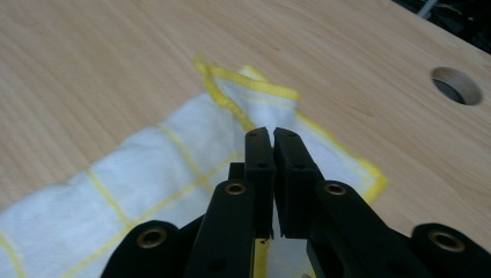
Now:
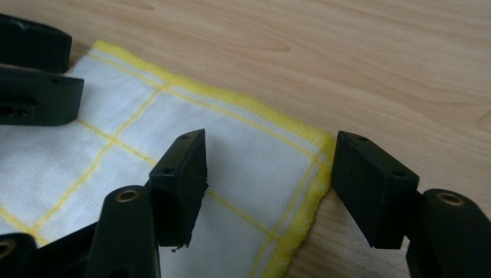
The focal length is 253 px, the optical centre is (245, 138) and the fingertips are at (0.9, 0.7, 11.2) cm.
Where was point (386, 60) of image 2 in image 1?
[435, 146]
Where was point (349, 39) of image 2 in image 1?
[413, 123]
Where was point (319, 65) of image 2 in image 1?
[390, 133]
